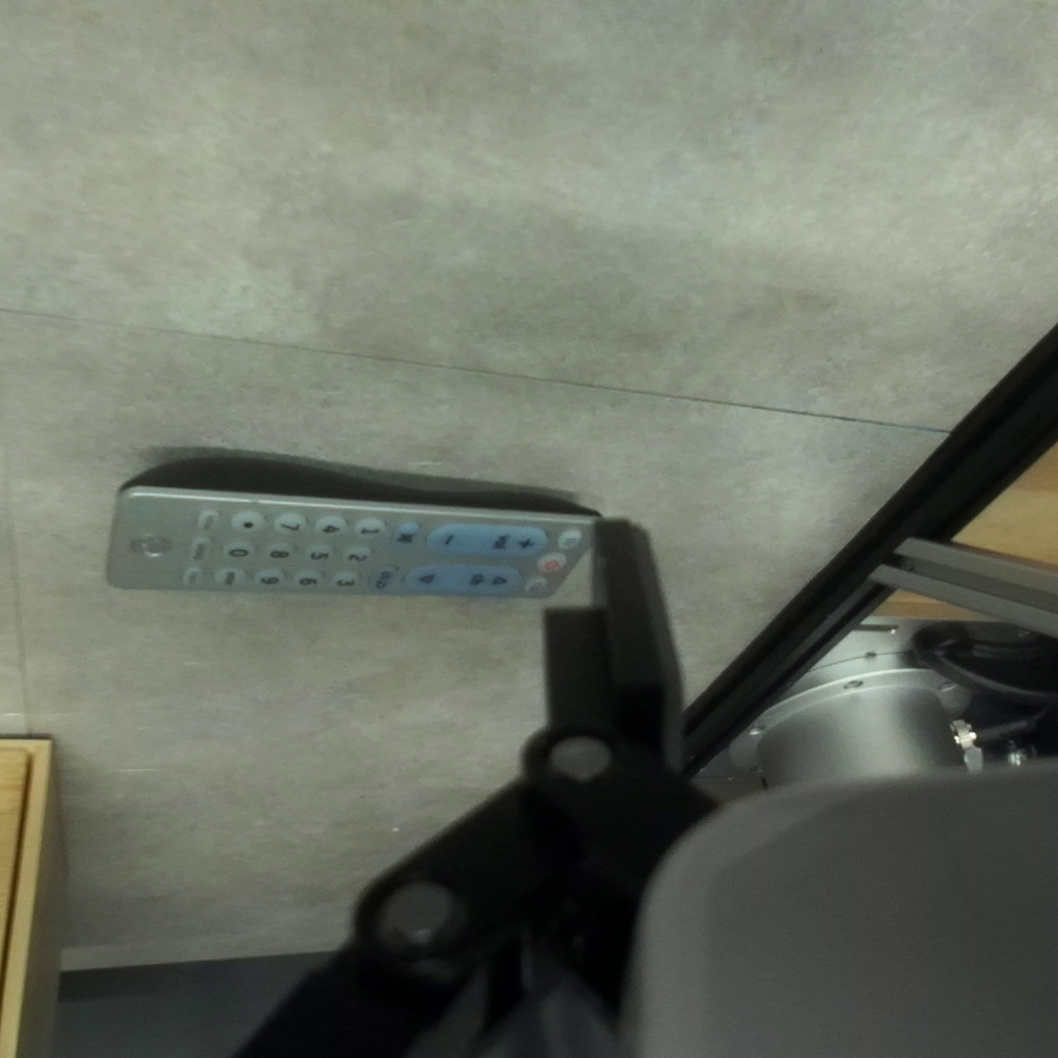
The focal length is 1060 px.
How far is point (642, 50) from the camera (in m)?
0.23
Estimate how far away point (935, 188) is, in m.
0.28
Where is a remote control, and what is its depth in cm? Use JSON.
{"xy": [233, 523], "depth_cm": 30.3}
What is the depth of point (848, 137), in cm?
26.0
